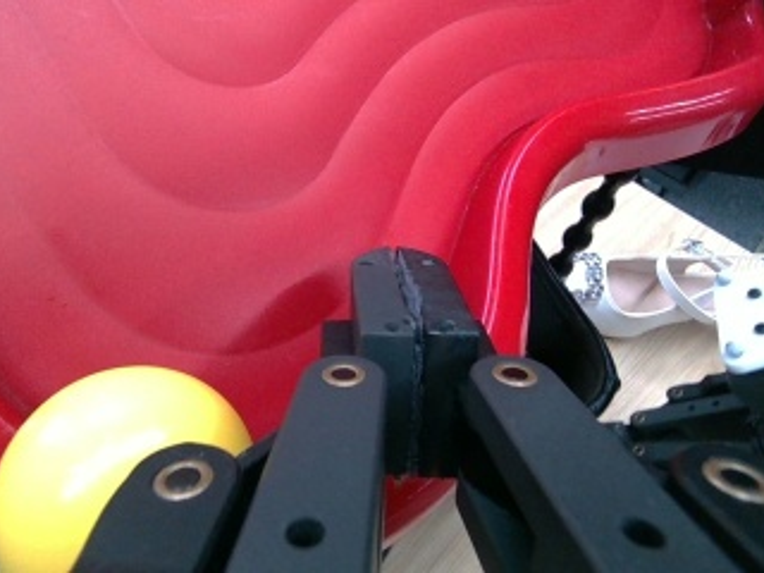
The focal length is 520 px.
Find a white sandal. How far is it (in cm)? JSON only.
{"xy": [641, 292], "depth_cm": 47.4}
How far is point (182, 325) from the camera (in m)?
0.127
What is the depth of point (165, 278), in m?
0.124
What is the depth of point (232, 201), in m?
0.130
